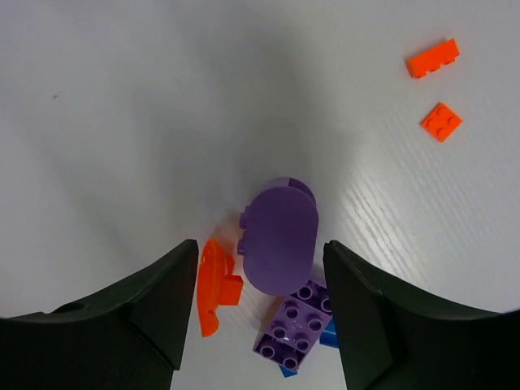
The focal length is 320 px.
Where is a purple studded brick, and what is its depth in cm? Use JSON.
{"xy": [277, 244], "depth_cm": 17.2}
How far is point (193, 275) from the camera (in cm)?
13.9
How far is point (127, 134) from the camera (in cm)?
20.0
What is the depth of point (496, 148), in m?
0.179
